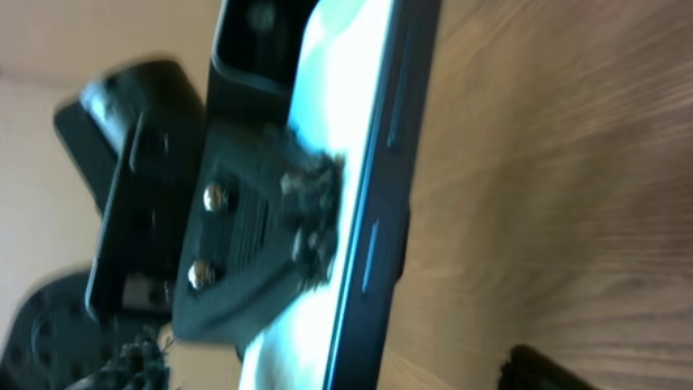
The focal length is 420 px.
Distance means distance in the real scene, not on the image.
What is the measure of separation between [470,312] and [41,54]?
829mm

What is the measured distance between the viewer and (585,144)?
0.282 m

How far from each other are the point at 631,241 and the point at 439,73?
0.301 metres

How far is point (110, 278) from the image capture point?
0.124 meters

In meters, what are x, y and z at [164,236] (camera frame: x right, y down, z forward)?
(-0.055, 0.013, 0.127)

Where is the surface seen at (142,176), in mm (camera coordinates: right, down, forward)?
(-60, -5, 124)

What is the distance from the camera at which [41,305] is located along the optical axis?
17.7 cm

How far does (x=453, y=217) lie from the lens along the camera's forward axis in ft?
1.436

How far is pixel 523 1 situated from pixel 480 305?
0.864 feet

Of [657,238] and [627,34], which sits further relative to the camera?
[627,34]

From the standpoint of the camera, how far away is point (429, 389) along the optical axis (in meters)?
0.463

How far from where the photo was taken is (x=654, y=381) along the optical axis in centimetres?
22.4

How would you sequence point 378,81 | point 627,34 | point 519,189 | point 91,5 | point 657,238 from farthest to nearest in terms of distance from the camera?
1. point 91,5
2. point 519,189
3. point 627,34
4. point 657,238
5. point 378,81

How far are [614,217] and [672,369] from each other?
88mm

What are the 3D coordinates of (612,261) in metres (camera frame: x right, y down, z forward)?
(0.162, 0.041, 0.254)

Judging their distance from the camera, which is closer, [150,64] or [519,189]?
[150,64]

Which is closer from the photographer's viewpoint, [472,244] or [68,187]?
[472,244]

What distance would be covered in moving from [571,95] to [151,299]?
29.3 cm

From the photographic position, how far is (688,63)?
0.222 metres

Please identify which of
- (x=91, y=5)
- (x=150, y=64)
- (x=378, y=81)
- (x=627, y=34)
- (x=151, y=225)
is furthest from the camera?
(x=91, y=5)

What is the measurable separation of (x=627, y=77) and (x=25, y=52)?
900 mm

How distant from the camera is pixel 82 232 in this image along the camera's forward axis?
0.759 metres

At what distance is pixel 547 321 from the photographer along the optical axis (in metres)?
0.301
